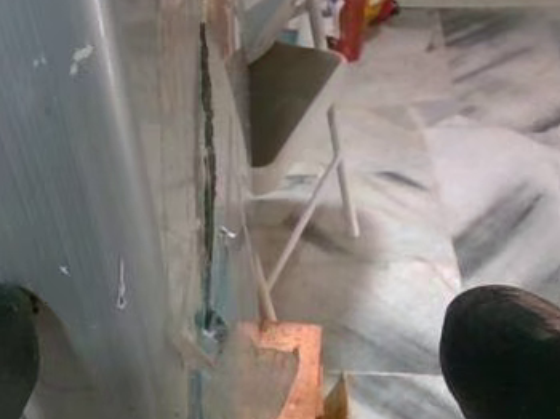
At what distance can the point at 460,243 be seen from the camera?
1.322m

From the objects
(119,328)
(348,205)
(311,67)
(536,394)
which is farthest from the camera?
(348,205)

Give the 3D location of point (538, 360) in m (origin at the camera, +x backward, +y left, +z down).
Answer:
(-0.079, -0.030, 0.018)

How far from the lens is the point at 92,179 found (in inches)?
3.27

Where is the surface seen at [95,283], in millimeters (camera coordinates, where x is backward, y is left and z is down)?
(-93, 27, 11)

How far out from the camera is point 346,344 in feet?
3.629

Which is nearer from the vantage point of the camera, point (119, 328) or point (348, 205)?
point (119, 328)

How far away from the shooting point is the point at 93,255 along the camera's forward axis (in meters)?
0.090

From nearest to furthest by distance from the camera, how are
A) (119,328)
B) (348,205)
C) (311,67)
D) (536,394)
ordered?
(536,394) < (119,328) < (311,67) < (348,205)

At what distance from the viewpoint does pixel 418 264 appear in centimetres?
127.2

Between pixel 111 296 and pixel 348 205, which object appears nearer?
pixel 111 296

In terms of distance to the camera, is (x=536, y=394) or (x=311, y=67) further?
(x=311, y=67)

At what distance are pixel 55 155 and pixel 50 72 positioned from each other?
11 millimetres

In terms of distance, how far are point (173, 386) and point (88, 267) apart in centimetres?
3.5

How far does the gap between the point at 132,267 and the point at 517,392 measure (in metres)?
0.054

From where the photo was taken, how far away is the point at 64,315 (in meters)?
0.096

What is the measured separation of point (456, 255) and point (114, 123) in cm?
126.9

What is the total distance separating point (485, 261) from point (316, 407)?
0.614 m

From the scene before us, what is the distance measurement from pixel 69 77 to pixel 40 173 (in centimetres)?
1.3

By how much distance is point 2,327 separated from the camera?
0.078m

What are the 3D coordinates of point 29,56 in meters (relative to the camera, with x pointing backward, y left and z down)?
(-0.073, 0.028, -0.017)

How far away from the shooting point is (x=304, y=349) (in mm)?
851

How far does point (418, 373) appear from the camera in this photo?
1061 mm
